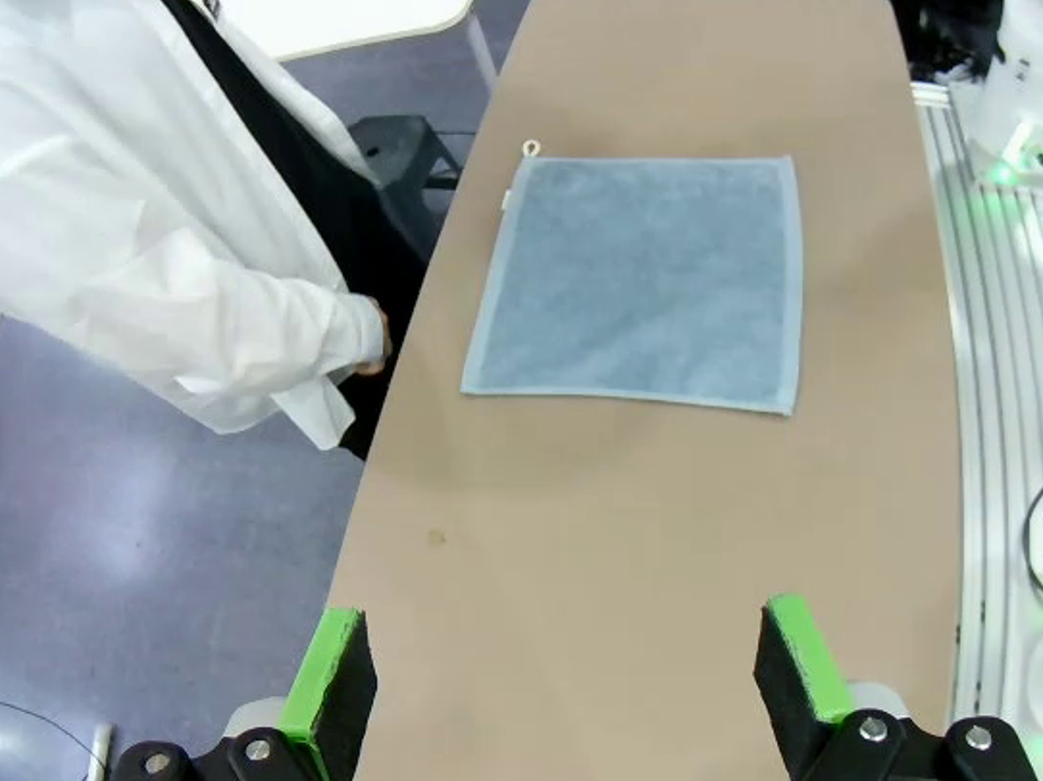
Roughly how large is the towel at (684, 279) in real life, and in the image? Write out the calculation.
Real size ~ 35.2 cm
Opposite edges: (490, 268), (801, 287)
Apparent size = sqrt((801 - 490)**2 + (287 - 268)**2) = 312 px
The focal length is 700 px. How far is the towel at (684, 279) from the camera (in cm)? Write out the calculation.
Distance from the camera = focal length * real size / apparent size = 700 * 35.2 / 312 = 79.0 cm
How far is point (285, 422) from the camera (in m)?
1.87
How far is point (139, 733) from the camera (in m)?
1.57
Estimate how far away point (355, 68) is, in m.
2.52
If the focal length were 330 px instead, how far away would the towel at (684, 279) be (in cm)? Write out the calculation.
Distance from the camera = focal length * real size / apparent size = 330 * 35.2 / 312 = 37.2 cm
